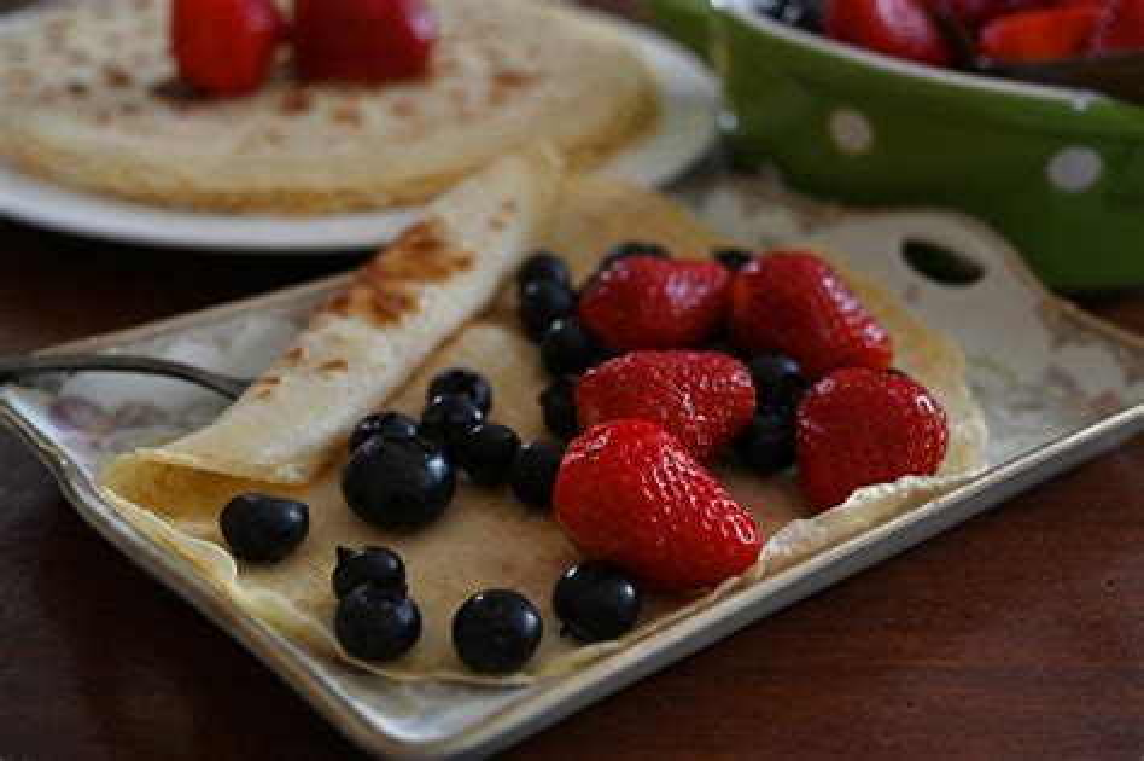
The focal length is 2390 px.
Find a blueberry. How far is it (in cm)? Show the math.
Location: (399, 481)
Edges: (343, 484), (454, 479)
Size in pixels = √((454 − 343)² + (484 − 479)²) = 111 px
Physical size ≈ 1.8 cm
Distance from the camera = focal length × physical size / size in pixels = 2390 × 1.8 / 111 = 38.8 cm
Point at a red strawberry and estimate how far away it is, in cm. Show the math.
Location: (652, 508)
Edges: (565, 457), (746, 566)
Size in pixels = √((746 − 565)² + (566 − 457)²) = 211 px
Physical size ≈ 3.3 cm
Distance from the camera = focal length × physical size / size in pixels = 2390 × 3.3 / 211 = 37.4 cm
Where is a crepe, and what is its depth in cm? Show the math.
Location: (495, 515)
Edges: (184, 559), (959, 378)
Size in pixels = √((959 − 184)² + (559 − 378)²) = 796 px
Physical size ≈ 13.1 cm
Distance from the camera = focal length × physical size / size in pixels = 2390 × 13.1 / 796 = 39.3 cm
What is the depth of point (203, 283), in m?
0.501
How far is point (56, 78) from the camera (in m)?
0.567
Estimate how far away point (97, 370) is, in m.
0.426
